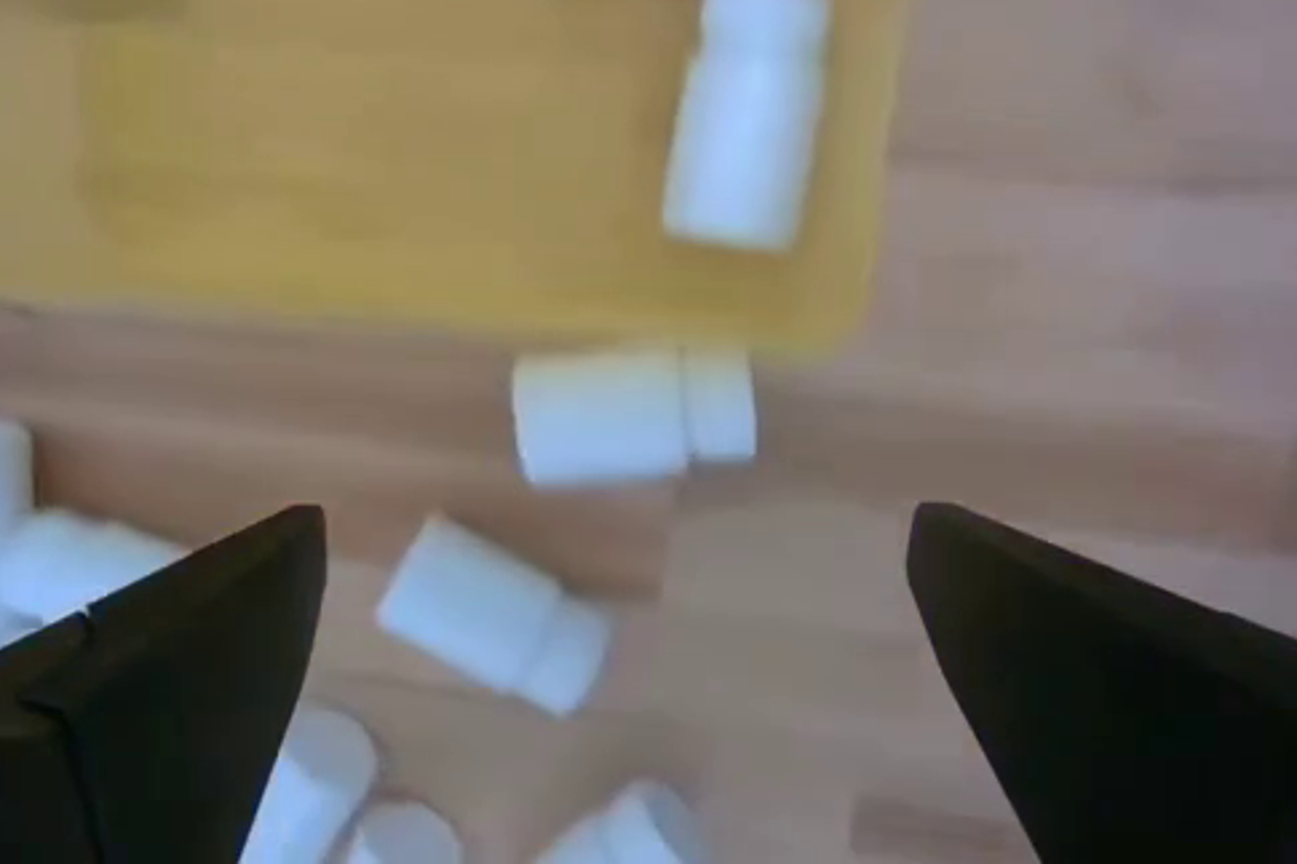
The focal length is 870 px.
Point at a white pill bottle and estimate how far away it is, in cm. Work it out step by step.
Position in the image: (739, 167)
Edges: (684, 96), (818, 120)
Apparent size = sqrt((818 - 684)^2 + (120 - 96)^2) = 136 px
Actual size ≈ 3.7 cm
Depth = focal length * actual size / apparent size = 870 * 3.7 / 136 = 23.7 cm
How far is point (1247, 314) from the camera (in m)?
0.269
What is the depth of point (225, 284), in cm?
29.6
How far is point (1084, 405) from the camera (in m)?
0.279
